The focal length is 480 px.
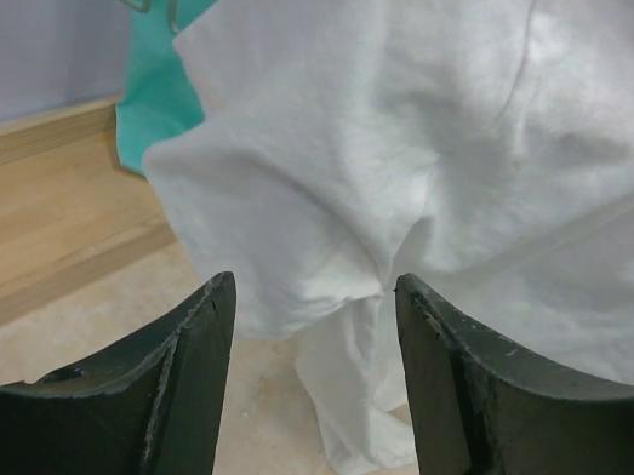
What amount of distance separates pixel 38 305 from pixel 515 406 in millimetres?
578

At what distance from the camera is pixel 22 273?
545mm

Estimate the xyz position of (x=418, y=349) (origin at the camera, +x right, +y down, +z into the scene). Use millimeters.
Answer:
(26, 28, 120)

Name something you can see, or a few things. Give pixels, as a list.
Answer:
- t-shirt (430,114)

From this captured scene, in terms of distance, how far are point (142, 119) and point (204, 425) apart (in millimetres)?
649

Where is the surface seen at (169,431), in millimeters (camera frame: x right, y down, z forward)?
(-27, 35, 85)

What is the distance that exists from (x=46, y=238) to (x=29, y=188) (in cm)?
8.5

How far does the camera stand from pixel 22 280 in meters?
0.493

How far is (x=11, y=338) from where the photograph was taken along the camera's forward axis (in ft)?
1.659

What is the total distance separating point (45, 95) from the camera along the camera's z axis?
72.7cm

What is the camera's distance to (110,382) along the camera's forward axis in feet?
0.225

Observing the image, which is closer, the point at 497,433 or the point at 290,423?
the point at 497,433

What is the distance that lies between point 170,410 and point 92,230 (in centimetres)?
57.8

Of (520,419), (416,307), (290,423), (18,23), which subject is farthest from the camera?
(18,23)

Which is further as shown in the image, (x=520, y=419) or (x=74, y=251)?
(x=74, y=251)

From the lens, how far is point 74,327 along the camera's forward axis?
0.530 meters

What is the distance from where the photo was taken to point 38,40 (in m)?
0.660

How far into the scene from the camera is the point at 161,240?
0.601 metres
